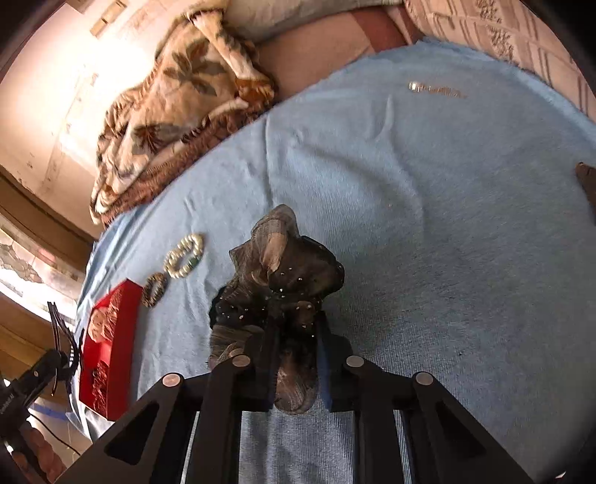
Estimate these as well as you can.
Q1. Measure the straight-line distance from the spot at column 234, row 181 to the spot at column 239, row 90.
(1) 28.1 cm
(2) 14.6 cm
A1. (1)

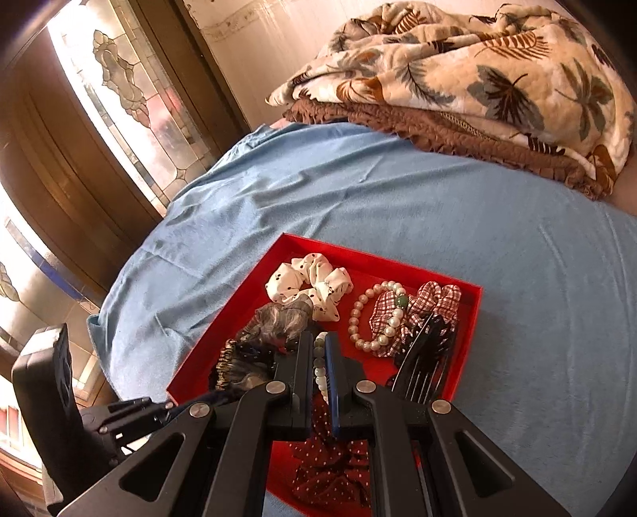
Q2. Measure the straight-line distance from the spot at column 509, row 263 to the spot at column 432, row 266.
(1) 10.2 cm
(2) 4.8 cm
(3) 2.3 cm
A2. (1)

